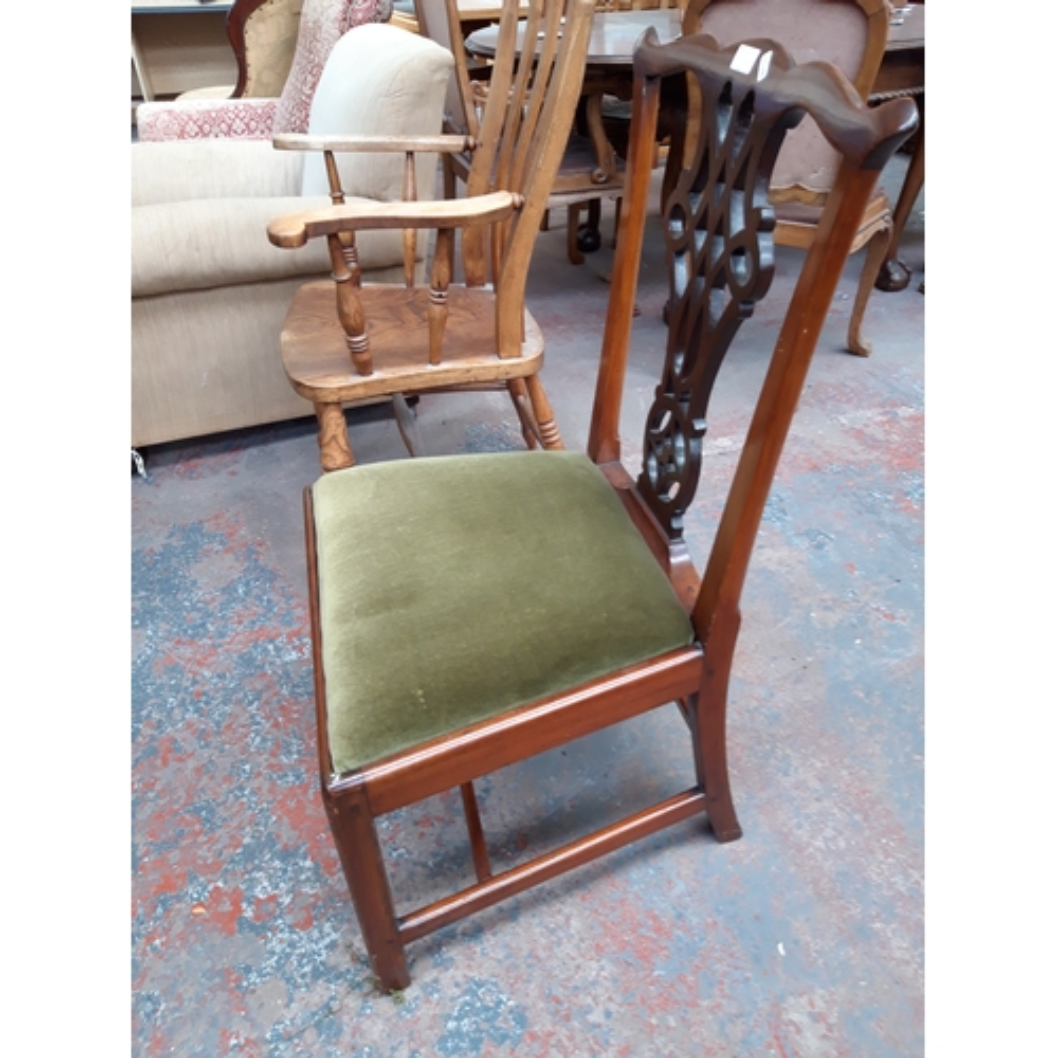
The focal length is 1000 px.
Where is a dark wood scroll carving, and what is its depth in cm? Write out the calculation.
Location: (712, 280)
Opposite edges: (669, 538), (762, 43)
Size in the image = √((762 - 669)² + (538 - 43)²) = 504 px
True size ≈ 50.9 cm
Distance from the camera = focal length × true size / size in the image = 1000 × 50.9 / 504 = 101.0 cm
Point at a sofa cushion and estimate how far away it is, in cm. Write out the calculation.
Location: (231, 244)
Opposite edges: (132, 246), (400, 242)
Size in the image = √((400 - 132)² + (246 - 242)²) = 268 px
True size ≈ 47.7 cm
Distance from the camera = focal length × true size / size in the image = 1000 × 47.7 / 268 = 178.0 cm
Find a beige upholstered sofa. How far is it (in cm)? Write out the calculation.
Location: (233, 252)
Opposite edges: (132, 443), (407, 32)
Size in the image = √((407 - 132)² + (443 - 32)²) = 495 px
True size ≈ 93.7 cm
Distance from the camera = focal length × true size / size in the image = 1000 × 93.7 / 495 = 189.3 cm
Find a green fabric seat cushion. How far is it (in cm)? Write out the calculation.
Location: (475, 591)
Opposite edges: (322, 633), (644, 549)
Size in the image = √((644 - 322)² + (633 - 549)²) = 333 px
True size ≈ 35.0 cm
Distance from the camera = focal length × true size / size in the image = 1000 × 35.0 / 333 = 105.1 cm
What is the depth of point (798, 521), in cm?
182.5
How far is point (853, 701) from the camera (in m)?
1.464
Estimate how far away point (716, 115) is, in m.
0.964
